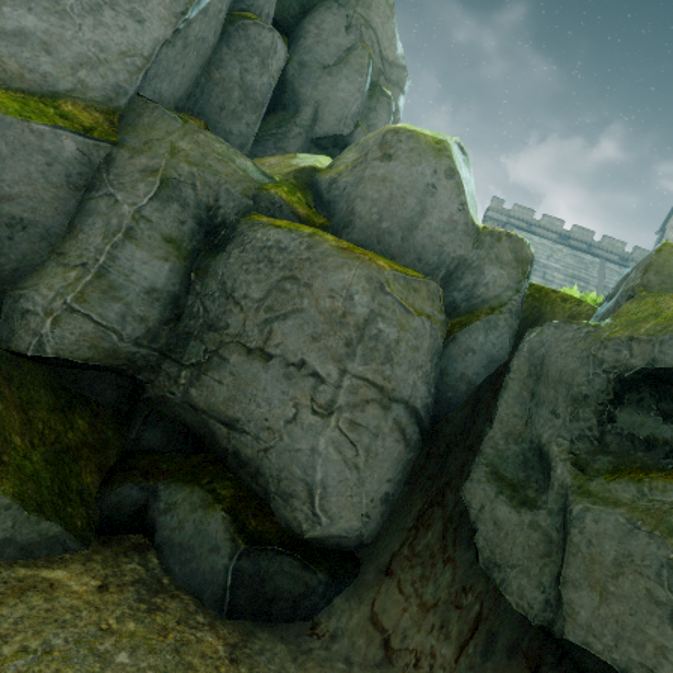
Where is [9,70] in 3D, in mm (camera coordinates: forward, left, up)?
(8159, 5360, 4376)

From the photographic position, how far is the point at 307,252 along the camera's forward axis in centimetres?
780

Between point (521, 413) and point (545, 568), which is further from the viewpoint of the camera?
point (521, 413)

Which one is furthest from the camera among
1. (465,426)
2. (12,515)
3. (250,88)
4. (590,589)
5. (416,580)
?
(250,88)

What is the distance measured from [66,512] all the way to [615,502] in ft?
24.5

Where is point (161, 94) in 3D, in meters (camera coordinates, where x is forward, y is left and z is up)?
(10.12, 3.58, 4.99)

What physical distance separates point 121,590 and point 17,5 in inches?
367

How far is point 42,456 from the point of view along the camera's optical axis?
7376mm

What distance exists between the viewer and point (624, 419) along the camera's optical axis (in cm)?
595

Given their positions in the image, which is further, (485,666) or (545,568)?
(485,666)

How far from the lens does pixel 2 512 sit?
6.35 m

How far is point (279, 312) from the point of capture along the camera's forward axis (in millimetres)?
7806

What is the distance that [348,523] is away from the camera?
758 cm

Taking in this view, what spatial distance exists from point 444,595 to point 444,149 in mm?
7797

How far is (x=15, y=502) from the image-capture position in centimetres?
646

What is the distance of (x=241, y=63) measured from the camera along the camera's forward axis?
12051mm

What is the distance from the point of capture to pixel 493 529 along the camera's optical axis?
6732mm

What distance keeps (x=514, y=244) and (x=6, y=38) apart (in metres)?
9.45

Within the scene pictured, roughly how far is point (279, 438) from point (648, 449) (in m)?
5.03

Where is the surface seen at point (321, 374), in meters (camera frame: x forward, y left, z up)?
(7.38, 0.22, -0.58)

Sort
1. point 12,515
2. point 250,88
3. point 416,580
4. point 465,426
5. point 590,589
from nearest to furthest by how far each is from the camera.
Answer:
point 590,589 < point 12,515 < point 416,580 < point 465,426 < point 250,88

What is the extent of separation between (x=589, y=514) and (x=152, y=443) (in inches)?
283

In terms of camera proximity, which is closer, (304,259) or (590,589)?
(590,589)
